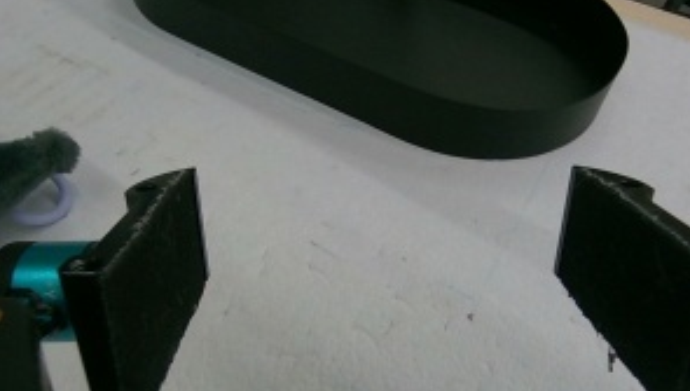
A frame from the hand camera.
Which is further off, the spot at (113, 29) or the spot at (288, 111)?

spot at (113, 29)

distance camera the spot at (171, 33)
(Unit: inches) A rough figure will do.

11

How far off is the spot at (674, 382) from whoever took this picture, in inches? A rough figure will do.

3

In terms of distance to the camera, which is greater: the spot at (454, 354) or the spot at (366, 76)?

spot at (366, 76)

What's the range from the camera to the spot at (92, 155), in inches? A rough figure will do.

9

